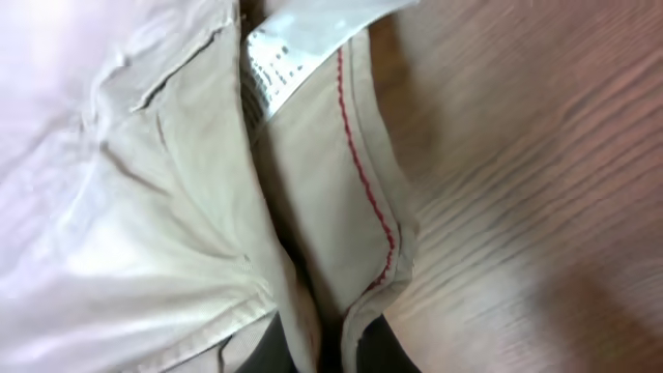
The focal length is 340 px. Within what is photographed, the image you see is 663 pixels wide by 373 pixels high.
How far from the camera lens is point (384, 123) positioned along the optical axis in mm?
253

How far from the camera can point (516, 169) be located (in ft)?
0.771

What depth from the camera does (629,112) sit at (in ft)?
0.695

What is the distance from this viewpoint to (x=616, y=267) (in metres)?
0.230

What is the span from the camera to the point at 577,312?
0.794 feet

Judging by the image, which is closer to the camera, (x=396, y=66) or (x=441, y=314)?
(x=396, y=66)

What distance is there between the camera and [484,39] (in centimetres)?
22.5

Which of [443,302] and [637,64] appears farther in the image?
[443,302]

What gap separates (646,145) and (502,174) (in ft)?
0.279

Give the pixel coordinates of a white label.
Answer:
[310, 37]

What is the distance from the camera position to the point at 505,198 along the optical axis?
0.241 m

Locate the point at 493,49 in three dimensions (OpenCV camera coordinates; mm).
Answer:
(111, -91, 225)

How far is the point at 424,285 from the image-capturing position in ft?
0.880

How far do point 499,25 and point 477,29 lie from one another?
0.014 metres

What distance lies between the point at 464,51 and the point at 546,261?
6.34 inches

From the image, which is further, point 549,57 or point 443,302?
point 443,302

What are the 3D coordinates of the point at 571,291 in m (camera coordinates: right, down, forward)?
(0.175, 0.077, 0.240)

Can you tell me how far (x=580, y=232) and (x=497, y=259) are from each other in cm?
5.7
